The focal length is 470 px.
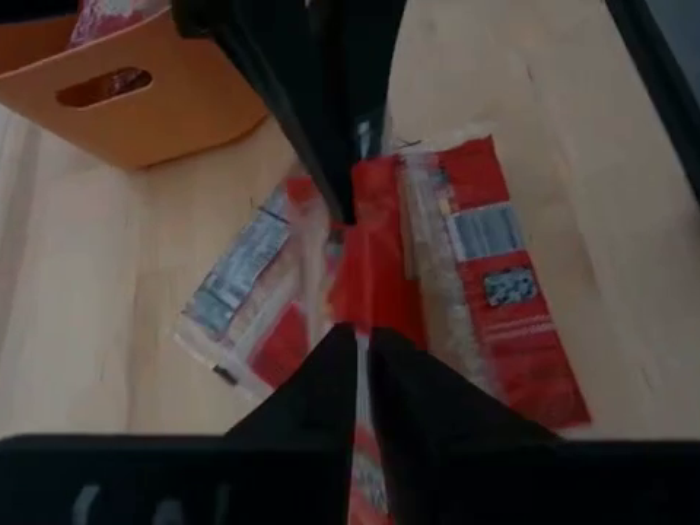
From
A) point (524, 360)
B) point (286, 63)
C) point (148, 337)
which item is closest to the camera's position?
point (286, 63)

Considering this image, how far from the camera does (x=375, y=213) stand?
13.7cm

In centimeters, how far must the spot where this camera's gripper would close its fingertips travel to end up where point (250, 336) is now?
17.5

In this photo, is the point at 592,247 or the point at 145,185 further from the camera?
the point at 145,185

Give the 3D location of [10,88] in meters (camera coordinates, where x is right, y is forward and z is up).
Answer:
(-0.196, 0.260, 0.101)

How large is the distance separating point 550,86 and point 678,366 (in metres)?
0.184

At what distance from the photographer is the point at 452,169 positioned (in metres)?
0.269

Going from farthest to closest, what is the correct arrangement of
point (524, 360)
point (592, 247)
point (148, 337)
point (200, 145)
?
point (200, 145) > point (148, 337) > point (592, 247) > point (524, 360)

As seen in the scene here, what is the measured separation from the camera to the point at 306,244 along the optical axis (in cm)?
28.4

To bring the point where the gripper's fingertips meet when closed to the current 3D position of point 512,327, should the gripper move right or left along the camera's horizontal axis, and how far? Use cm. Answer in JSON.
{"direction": "right", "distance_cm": 7.2}

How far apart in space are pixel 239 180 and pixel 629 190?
24.3 cm

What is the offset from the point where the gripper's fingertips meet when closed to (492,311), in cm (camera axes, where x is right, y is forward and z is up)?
(6.4, 12.1, -0.4)

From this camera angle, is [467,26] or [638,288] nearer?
[638,288]

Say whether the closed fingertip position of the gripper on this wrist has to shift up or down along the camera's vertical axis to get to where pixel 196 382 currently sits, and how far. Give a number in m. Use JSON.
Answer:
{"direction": "down", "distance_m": 0.051}

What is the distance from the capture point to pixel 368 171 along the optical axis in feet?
0.439

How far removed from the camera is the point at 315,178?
0.138 metres

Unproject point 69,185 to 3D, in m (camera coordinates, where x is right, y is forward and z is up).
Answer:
(-0.232, 0.376, 0.063)

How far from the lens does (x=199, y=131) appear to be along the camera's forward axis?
326 mm

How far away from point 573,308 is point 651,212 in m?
0.070

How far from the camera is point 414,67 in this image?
1.127ft

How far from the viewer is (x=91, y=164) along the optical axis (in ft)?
1.249

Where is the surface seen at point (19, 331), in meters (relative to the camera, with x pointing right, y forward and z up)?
(-0.237, 0.323, -0.050)

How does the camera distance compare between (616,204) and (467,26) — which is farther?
(467,26)

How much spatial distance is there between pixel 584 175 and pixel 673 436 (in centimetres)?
14.2

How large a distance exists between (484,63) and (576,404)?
23.5 cm

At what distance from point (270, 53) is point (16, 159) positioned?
403 mm

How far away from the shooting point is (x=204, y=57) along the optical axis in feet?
0.897
